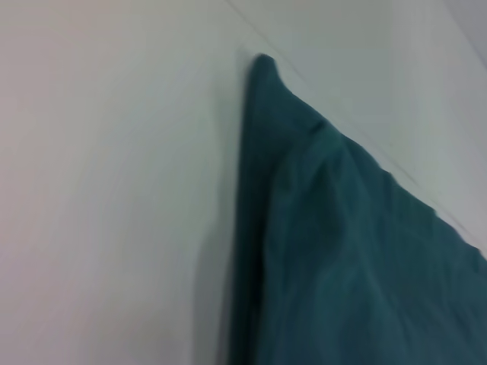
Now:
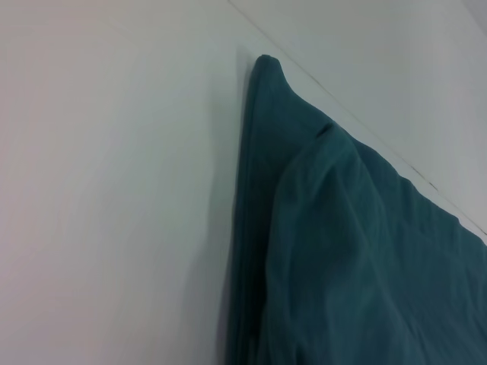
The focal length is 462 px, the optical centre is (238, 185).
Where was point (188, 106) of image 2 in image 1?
[193, 102]
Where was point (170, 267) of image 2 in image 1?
[181, 248]
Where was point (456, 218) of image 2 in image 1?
[433, 209]
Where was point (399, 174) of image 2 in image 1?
[381, 167]
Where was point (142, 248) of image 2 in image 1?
[157, 230]
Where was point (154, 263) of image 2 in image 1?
[167, 244]
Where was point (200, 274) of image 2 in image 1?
[206, 255]
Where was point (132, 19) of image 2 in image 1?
[143, 20]
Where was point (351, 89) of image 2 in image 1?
[339, 87]
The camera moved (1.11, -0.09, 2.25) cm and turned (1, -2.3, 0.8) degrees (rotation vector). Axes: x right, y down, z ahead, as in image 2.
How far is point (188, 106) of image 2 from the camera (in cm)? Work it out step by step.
Match in image 1: (193, 102)
Lens distortion: small
Corrected for the turn = (193, 102) rotated by (-1, 2.3, -0.8) degrees = (211, 111)
Disparity in x = 211 - 188 = 23 px
Pixels from centre = 211 - 238 = -27 px
Depth = (focal length · move right - pixels from centre · move ahead) / disparity = (462 · 1.11 - (-27) · 2.25) / 23 = (512.82 - (-60.75)) / 23 = 573.57 / 23 = 24.9 cm
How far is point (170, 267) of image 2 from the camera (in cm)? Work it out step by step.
Match in image 1: (181, 248)
Lens distortion: small
Corrected for the turn = (181, 248) rotated by (-1, 2.3, -0.8) degrees = (201, 257)
Disparity in x = 201 - 170 = 31 px
Pixels from centre = 201 - 238 = -37 px
Depth = (focal length · move right - pixels from centre · move ahead) / disparity = (462 · 1.11 - (-37) · 2.25) / 31 = (512.82 - (-83.25)) / 31 = 596.07 / 31 = 19.2 cm
